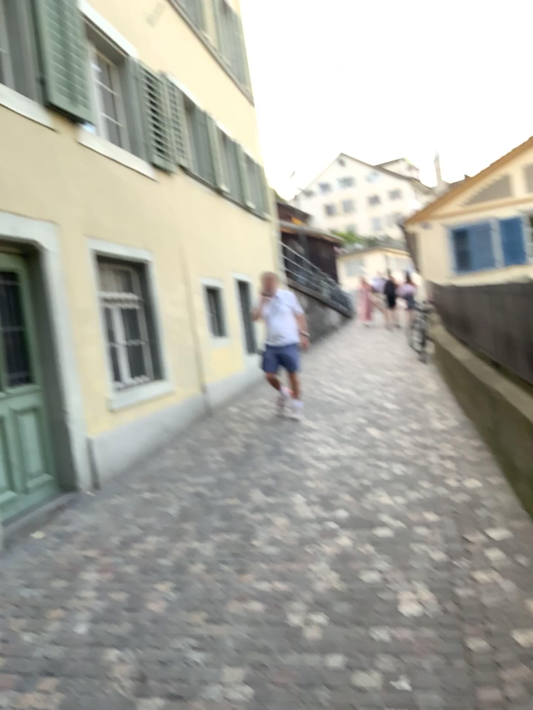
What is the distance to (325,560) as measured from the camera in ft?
10.9

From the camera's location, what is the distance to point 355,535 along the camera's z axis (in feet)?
11.9

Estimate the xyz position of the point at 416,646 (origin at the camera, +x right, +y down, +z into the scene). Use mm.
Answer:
(609, 1201, 2443)

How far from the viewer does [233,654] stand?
8.26ft

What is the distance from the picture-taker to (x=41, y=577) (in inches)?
138

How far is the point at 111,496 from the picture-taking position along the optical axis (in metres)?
4.89

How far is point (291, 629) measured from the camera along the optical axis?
2664 mm

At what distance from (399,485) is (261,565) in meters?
1.43

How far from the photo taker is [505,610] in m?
2.60

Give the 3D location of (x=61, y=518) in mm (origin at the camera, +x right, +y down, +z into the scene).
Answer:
(-1538, 1236, 4449)

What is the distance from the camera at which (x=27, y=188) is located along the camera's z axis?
16.1 ft

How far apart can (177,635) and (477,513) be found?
195 cm

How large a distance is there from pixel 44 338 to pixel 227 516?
211cm

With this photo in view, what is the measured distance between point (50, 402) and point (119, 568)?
6.10 feet

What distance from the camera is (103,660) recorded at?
103 inches

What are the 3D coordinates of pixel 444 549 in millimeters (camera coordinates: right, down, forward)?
(963, 1070, 3254)

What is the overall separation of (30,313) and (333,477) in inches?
108
